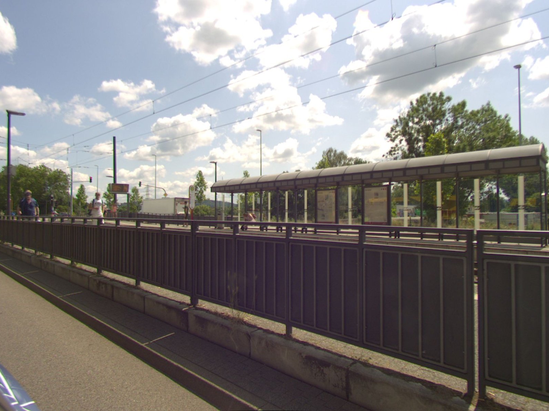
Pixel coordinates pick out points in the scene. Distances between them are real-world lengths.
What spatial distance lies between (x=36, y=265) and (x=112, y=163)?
97.3 feet

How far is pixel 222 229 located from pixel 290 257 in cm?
1151

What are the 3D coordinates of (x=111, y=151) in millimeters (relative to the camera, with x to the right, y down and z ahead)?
(-16683, -5333, 34909)

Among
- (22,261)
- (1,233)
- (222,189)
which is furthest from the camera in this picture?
(222,189)

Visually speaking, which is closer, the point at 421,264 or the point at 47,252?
the point at 47,252

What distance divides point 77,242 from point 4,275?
2.75m

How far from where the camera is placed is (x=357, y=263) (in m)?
10.3

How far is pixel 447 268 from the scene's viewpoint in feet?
28.2

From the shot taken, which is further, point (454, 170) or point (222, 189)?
point (222, 189)

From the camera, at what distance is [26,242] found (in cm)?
915

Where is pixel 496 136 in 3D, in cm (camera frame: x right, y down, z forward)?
(2378, -718, 3695)

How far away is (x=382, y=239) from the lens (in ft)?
44.5

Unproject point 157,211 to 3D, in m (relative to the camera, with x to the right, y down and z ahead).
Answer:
(-17.13, 0.82, 49.88)

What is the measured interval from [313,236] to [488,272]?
329 inches

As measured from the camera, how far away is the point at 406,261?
10.8m

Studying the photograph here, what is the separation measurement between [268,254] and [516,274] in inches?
292

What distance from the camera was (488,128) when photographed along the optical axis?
129ft

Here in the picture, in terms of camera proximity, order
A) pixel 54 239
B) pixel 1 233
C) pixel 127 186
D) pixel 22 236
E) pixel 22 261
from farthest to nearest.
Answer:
pixel 127 186, pixel 1 233, pixel 22 236, pixel 22 261, pixel 54 239

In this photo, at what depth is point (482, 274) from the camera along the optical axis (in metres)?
8.14

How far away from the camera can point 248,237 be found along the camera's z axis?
17031 millimetres

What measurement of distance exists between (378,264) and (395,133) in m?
41.8

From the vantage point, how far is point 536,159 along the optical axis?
34.6 feet
